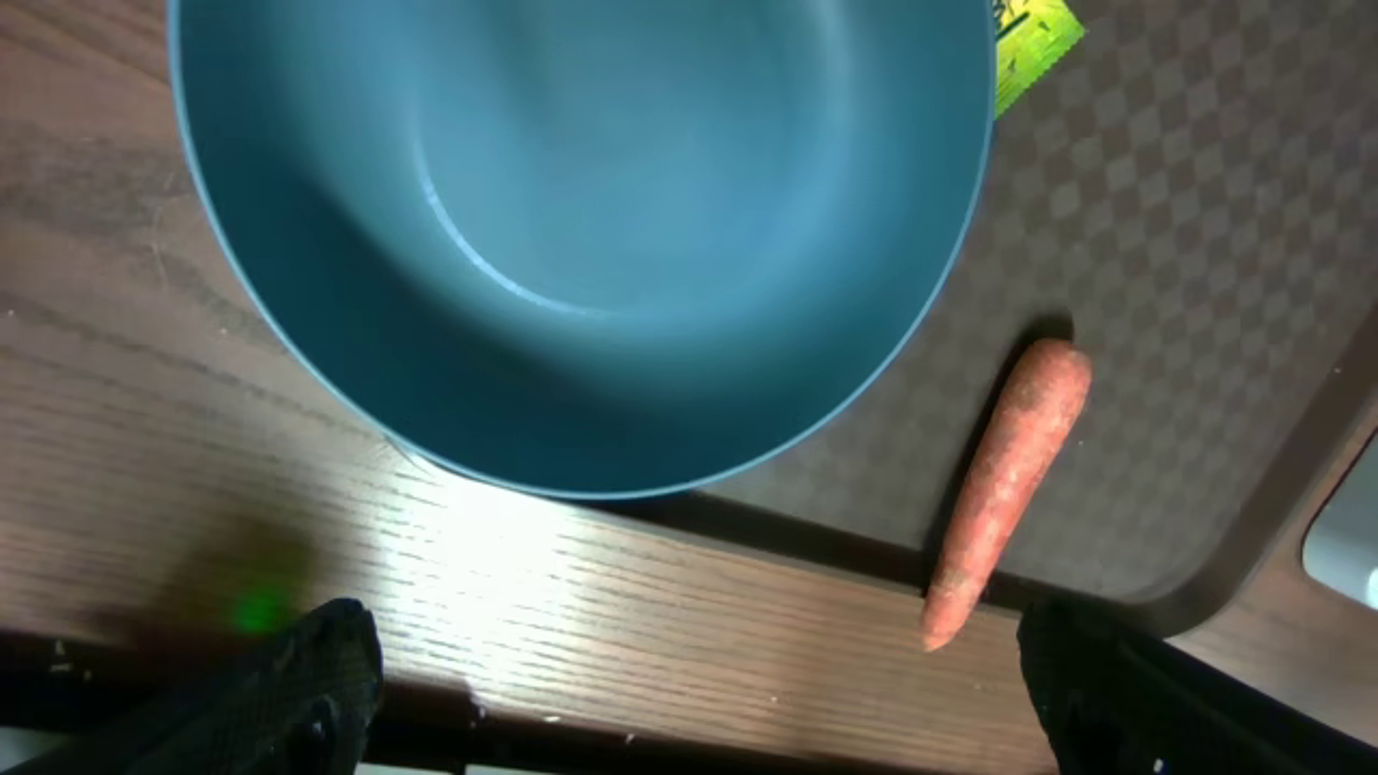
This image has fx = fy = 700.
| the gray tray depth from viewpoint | 272 mm. |
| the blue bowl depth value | 223 mm. |
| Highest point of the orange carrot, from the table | 32 mm. |
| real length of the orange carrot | 124 mm. |
